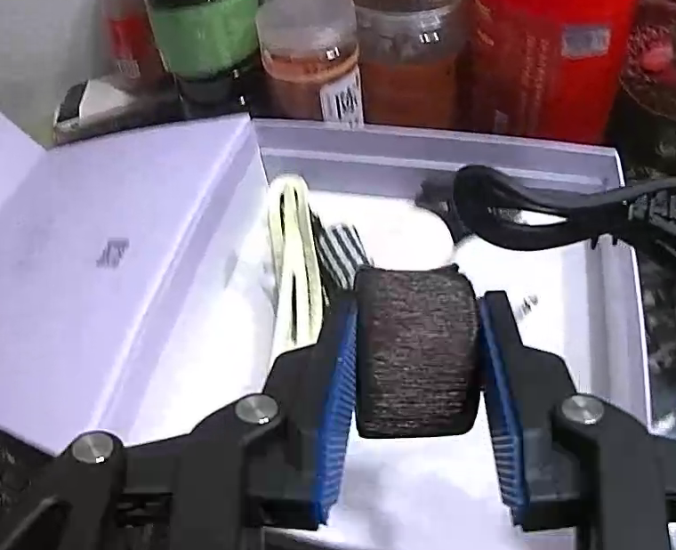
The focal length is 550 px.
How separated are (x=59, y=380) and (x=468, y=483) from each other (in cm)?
19.7

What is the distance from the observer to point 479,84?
317mm

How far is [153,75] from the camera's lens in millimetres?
379

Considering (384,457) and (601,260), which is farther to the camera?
(601,260)

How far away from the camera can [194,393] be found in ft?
0.933

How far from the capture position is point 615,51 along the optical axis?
265mm

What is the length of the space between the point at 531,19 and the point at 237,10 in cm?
17.2

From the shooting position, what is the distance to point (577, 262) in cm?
30.0

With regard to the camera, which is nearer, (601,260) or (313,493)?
(313,493)

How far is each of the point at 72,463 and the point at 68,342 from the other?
0.204m

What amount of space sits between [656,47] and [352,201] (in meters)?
0.226

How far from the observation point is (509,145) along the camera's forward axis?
293 mm

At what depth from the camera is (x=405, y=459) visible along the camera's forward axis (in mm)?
253

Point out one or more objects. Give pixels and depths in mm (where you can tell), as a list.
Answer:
- cream hair clip [289, 265]: 274 mm
- dark knitted band [416, 345]
- checked scrunchie [342, 252]: 286 mm
- red canister [554, 34]: 254 mm
- open lilac box [630, 301]: 230 mm

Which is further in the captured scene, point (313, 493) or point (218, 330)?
point (218, 330)

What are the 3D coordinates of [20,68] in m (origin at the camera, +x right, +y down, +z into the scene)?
(-0.294, -0.164, 0.407)

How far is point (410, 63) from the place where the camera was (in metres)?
0.313

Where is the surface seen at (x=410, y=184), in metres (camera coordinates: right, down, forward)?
(0.045, -0.056, 0.332)
